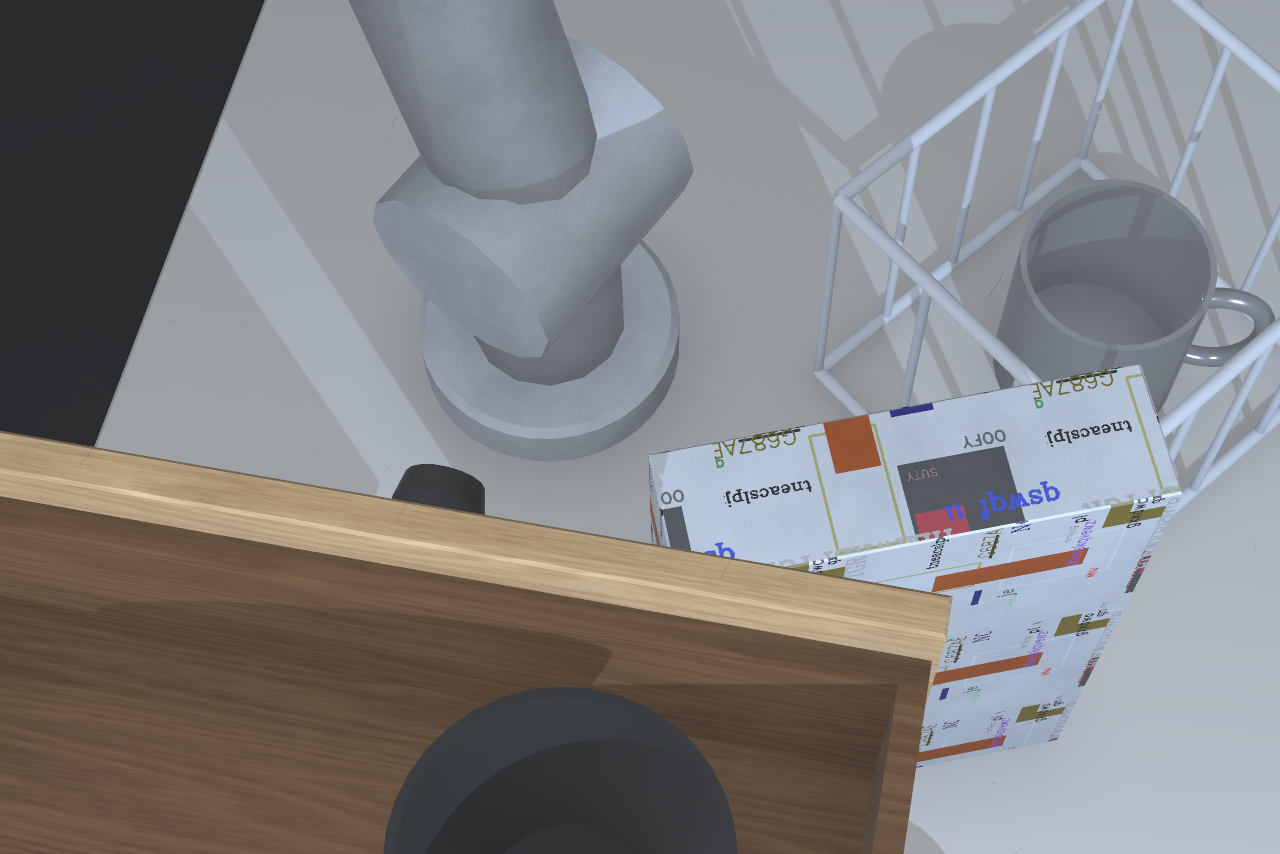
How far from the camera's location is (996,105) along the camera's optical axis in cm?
120.5

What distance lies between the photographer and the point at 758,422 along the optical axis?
1.130 m

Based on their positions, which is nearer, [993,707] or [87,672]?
[87,672]

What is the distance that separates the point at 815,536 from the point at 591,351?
323 millimetres

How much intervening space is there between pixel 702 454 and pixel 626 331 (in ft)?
1.058

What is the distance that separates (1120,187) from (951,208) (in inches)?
5.08

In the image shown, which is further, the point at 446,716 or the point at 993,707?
the point at 993,707

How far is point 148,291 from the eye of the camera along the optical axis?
2.203 meters

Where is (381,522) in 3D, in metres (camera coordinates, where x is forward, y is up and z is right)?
(0.599, -0.025, -0.069)

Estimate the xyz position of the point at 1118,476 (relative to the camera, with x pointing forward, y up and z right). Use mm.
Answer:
(791, -17, 168)

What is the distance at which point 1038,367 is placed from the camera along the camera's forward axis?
1.077 meters

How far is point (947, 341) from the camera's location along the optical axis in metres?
1.147

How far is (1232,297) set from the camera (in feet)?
3.457

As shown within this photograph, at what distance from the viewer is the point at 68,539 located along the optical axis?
623mm

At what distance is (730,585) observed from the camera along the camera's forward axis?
589 millimetres

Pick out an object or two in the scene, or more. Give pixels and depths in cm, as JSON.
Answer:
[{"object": "mug", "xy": [1117, 288], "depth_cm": 115.0}]

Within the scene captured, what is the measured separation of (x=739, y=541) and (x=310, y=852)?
0.196 m

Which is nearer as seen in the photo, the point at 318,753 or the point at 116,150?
the point at 318,753
